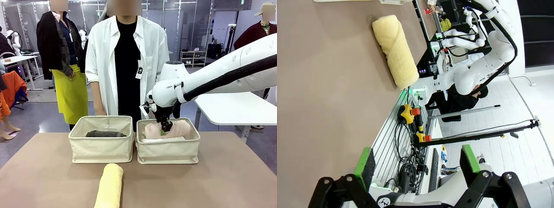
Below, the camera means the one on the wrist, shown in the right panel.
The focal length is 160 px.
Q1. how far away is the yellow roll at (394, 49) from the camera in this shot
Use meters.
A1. 0.410 meters

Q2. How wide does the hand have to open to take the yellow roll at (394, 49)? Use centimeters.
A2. 7.0 centimeters

